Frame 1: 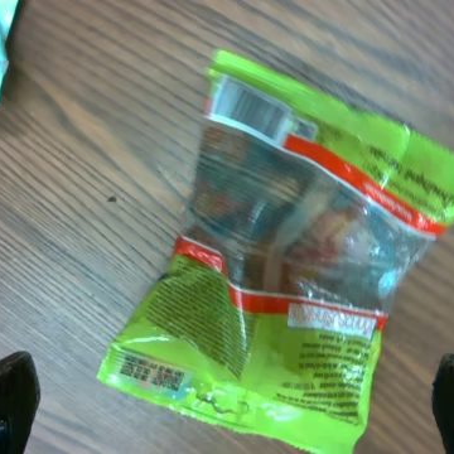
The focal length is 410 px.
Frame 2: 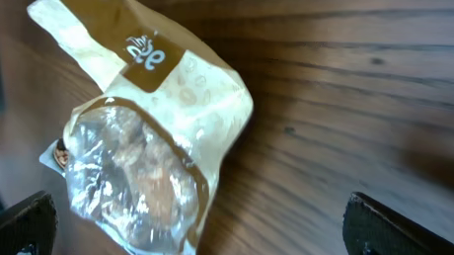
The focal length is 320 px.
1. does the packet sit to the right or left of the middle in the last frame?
Left
